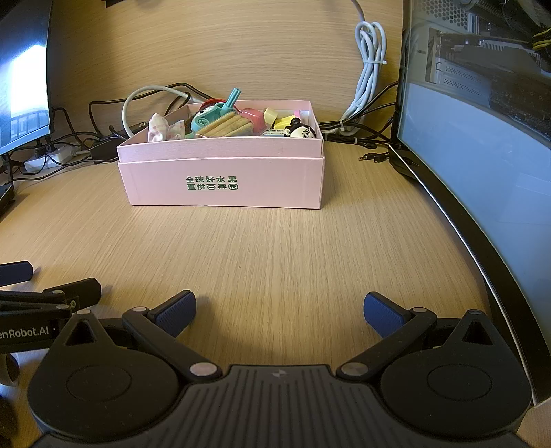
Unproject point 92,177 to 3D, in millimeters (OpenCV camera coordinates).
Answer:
(-290, -86, 318)

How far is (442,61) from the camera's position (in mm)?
181

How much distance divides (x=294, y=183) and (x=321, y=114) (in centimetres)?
23.4

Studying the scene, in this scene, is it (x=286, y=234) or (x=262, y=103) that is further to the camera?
(x=262, y=103)

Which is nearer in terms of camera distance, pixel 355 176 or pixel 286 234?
pixel 286 234

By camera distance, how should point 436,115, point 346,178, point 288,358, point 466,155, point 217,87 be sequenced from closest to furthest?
1. point 288,358
2. point 466,155
3. point 436,115
4. point 346,178
5. point 217,87

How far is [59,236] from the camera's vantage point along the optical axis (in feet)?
0.679

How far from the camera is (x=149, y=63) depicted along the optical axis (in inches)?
13.28

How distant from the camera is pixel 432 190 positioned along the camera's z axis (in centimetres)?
22.6

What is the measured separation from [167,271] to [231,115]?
0.176m

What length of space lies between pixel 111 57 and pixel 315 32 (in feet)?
1.207

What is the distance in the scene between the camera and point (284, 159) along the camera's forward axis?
0.209 metres

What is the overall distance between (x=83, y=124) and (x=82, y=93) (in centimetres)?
6.9

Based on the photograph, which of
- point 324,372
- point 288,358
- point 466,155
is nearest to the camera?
point 324,372

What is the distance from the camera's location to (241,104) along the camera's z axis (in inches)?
12.61

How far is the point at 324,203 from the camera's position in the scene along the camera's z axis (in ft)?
0.820

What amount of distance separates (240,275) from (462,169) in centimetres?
20.5

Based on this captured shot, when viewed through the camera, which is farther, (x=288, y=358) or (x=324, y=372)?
(x=288, y=358)

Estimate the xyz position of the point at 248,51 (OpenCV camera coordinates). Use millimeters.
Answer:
(-49, -284, 332)

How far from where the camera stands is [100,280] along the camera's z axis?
166 mm

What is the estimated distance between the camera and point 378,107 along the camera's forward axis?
33.8 centimetres

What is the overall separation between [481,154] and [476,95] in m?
0.052

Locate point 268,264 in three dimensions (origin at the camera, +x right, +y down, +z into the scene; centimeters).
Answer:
(-0.8, 2.2, 18.5)
